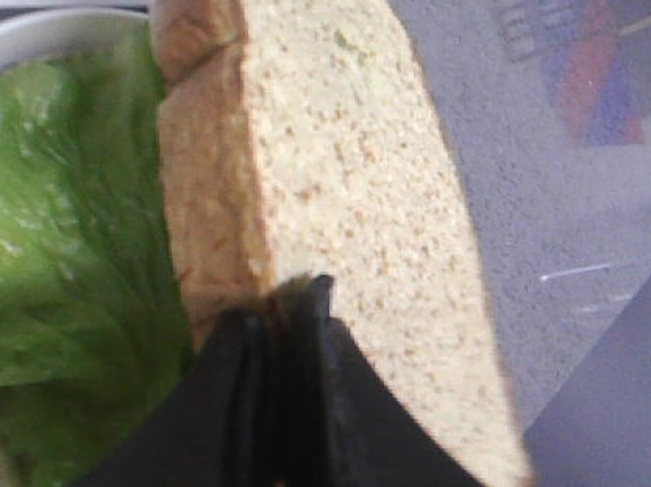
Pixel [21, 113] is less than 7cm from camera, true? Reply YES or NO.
NO
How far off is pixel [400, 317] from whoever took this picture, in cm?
16.7
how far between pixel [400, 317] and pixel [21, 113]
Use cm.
9.2
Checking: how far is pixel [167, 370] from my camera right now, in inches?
6.3
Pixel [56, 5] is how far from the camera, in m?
0.192
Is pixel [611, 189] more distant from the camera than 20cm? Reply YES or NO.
YES
